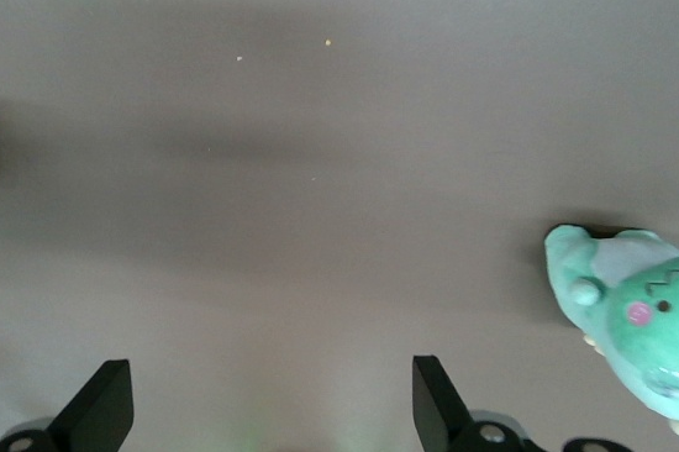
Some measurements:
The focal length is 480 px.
Question for the scene: gripper goes 8 cm ahead in its facing direction — is the plush dinosaur near x=624, y=285 still beyond it?
A: Yes
B: No
A
teleop check: sideways distance from claw to the plush dinosaur near x=624, y=285?
A: 25.9 cm right
B: 25.9 cm left
A
